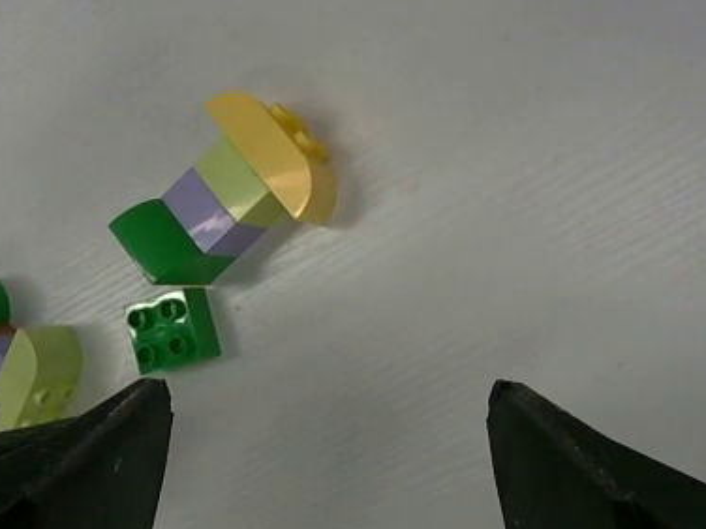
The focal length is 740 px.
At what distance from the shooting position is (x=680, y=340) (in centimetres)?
27.4

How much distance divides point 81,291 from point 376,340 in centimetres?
14.6

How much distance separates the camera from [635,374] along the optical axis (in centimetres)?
27.8

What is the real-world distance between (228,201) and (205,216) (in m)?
0.01

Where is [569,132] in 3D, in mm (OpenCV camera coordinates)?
(83, -50, 288)

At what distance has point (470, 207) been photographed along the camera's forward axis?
0.30 metres

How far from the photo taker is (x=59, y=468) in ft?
0.31

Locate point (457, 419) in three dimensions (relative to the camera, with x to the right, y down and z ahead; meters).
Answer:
(0.042, 0.062, 0.296)

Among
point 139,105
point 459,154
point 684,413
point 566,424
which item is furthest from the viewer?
point 139,105

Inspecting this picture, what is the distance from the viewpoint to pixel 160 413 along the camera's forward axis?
145mm

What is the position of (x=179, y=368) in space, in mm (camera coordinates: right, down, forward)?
(-79, 47, 331)

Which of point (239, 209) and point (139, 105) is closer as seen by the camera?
point (239, 209)

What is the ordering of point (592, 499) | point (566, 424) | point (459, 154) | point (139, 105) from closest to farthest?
point (592, 499), point (566, 424), point (459, 154), point (139, 105)

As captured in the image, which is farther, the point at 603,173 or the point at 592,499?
the point at 603,173

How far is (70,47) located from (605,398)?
287mm

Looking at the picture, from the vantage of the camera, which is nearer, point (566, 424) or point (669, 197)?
point (566, 424)

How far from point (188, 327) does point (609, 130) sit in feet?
0.61

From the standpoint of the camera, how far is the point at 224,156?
0.29m

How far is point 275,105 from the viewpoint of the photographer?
0.29 meters

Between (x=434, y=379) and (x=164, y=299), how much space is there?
0.12m

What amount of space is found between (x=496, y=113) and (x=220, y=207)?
0.378 feet

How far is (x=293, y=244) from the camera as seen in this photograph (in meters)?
0.32

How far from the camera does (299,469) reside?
314mm
